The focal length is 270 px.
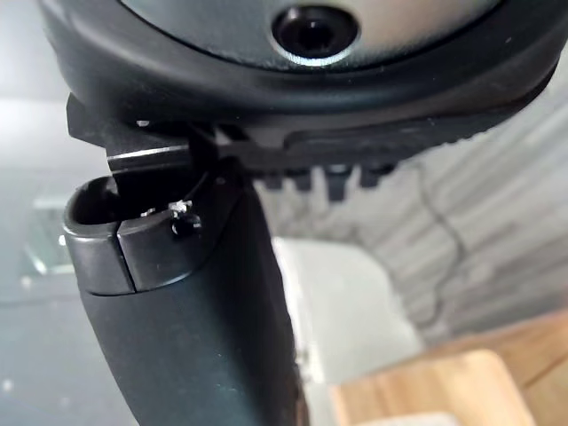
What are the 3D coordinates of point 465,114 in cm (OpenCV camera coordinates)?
(4.0, -2.3, 6.0)

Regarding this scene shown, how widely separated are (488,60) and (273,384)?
3.55 inches

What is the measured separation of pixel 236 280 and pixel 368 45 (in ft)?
0.185

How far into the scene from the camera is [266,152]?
0.068 metres

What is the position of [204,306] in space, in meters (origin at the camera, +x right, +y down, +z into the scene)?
(-0.019, 0.020, 0.060)

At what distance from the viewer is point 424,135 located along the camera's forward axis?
0.213ft

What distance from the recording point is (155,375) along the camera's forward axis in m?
0.068

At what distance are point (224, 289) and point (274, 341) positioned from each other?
0.025 metres

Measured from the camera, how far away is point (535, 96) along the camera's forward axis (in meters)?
0.061

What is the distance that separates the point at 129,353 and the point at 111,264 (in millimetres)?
25

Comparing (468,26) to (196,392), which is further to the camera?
(196,392)

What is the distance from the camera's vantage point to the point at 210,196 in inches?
2.37

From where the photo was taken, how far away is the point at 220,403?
0.224 ft

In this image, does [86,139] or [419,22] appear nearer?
[419,22]

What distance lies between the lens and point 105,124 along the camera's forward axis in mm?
61

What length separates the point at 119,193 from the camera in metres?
0.066

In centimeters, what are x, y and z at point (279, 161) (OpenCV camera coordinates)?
(-0.3, -1.5, 7.3)

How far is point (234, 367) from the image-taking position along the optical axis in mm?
66

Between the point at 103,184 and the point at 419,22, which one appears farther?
the point at 103,184

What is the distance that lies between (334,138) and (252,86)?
0.072 ft

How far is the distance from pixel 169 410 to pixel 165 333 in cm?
3.1
